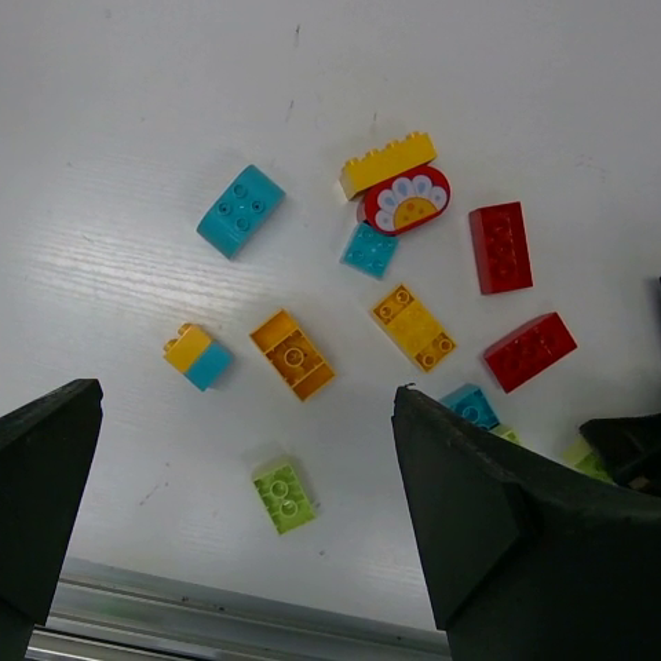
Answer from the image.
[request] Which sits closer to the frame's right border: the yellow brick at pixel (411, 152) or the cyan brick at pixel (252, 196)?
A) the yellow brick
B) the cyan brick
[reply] A
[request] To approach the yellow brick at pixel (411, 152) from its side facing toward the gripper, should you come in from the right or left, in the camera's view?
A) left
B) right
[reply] A
